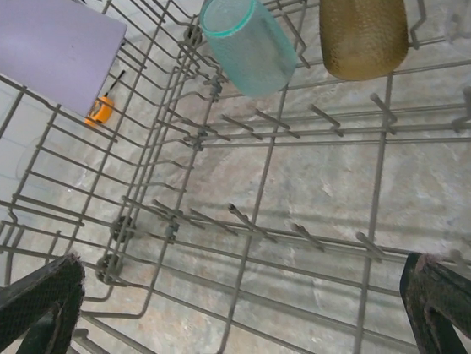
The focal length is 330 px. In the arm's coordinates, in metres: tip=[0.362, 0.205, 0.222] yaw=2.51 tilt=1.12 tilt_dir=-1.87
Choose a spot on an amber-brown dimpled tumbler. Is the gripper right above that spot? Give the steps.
Amber-brown dimpled tumbler: pixel (363, 16)
Where the gripper would land: (403, 325)
Offset right in the image ≈ 0.045 m (measured parallel to the ground, though from here the point appears left of the landing spot)
Offset up in the image ≈ 0.192 m
Image right, in the arm's axes = (cos(yaw), sin(yaw)) = (cos(2.51), sin(2.51)) = (-0.807, 0.590)
Image up, in the arm's axes = (-sin(yaw), cos(yaw)) = (-0.590, -0.807)
Move = offset right × image right + offset up × image up = 0.045 × (-0.807, 0.590) + 0.192 × (-0.590, -0.807) = (-0.150, -0.128) m
Target = tip + move = (0.362, 0.205) + (-0.150, -0.128) = (0.212, 0.077) m
Length of the move = √((-0.150)² + (-0.128)²) = 0.197 m
Lined up (within 0.02 m)? 0.197 ≥ 0.02, so no
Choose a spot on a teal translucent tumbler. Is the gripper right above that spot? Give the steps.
Teal translucent tumbler: pixel (247, 40)
Where the gripper would land: (403, 325)
Offset right in the image ≈ -0.048 m
Offset up in the image ≈ 0.219 m
Image right, in the arm's axes = (cos(yaw), sin(yaw)) = (cos(2.51), sin(2.51)) = (-0.807, 0.590)
Image up, in the arm's axes = (-sin(yaw), cos(yaw)) = (-0.590, -0.807)
Move = offset right × image right + offset up × image up = -0.048 × (-0.807, 0.590) + 0.219 × (-0.590, -0.807) = (-0.090, -0.205) m
Target = tip + move = (0.362, 0.205) + (-0.090, -0.205) = (0.272, 0.000) m
Length of the move = √((-0.090)² + (-0.205)²) = 0.224 m
Lined up (within 0.02 m)? 0.224 ≥ 0.02, so no
